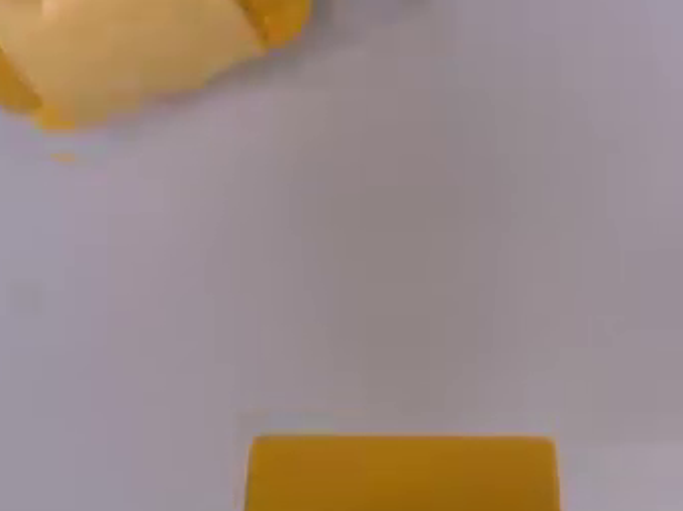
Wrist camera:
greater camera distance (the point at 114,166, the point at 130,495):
the point at 130,495
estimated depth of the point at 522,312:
16 cm
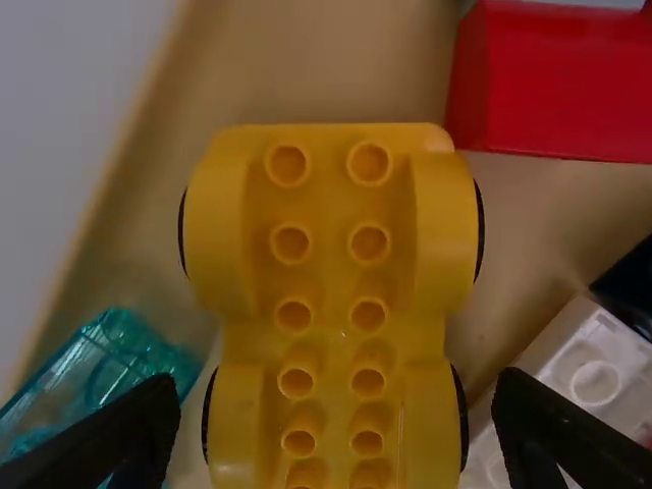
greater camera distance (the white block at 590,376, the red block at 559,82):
the white block
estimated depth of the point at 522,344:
12 cm
